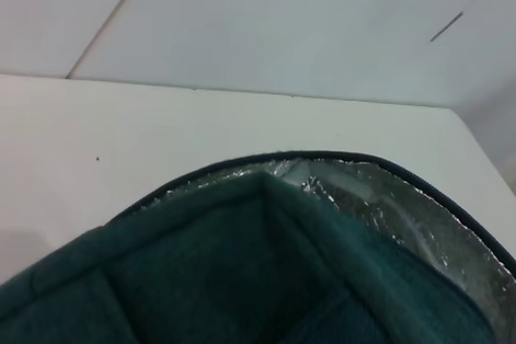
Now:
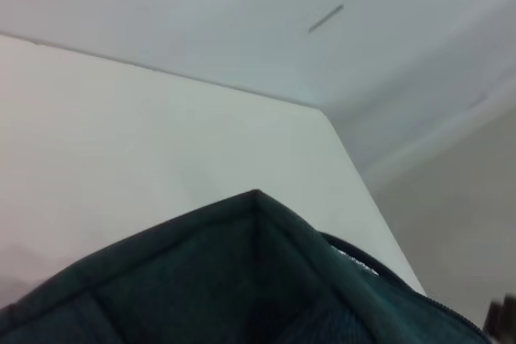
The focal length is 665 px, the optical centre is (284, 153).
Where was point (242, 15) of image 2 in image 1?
[366, 37]
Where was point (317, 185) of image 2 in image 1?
[450, 184]
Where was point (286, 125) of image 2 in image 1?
[416, 128]
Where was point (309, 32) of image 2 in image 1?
[431, 41]
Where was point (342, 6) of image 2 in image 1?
[461, 13]
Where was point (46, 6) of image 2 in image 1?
[199, 55]
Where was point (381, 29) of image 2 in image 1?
[504, 27]
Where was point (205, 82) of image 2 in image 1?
[336, 98]
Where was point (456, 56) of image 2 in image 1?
out of view
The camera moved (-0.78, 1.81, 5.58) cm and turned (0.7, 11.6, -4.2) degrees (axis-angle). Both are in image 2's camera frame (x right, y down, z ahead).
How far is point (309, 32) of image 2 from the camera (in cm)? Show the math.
Match in image 1: (431, 41)
Lens distortion: small
Without the rotation = (431, 41) rotated by (-0.7, -11.6, 4.2) degrees = (301, 58)
Parallax in y = 58 − 32 = 26 px
Pixels from centre = 58 − 153 = -95 px
Depth = (focal length × move down − pixels from centre × move ahead) ÷ parallax = (665 × 1.81 − (-95) × 5.58) ÷ 26 = (1203.65 − (-530.1)) ÷ 26 = 1733.75 ÷ 26 = 66.7 cm
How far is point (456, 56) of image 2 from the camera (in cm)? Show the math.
Match in image 1: out of view, so can't triangulate
Estimated depth ≈ 95.7 cm
